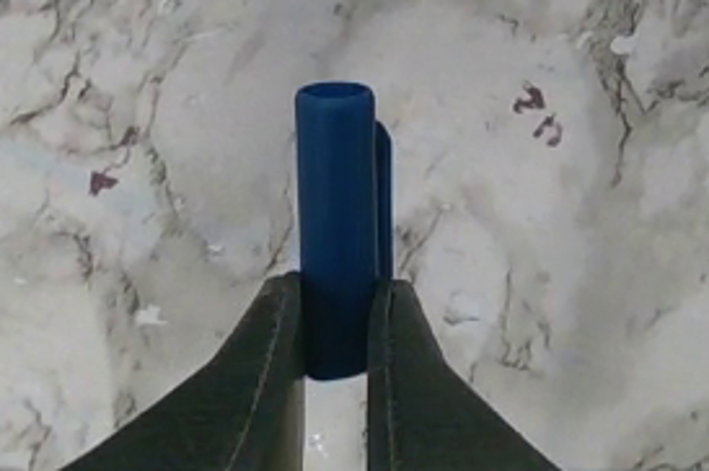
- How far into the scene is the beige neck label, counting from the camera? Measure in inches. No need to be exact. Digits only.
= not found
- Point to the blue marker cap.
= x=337, y=208
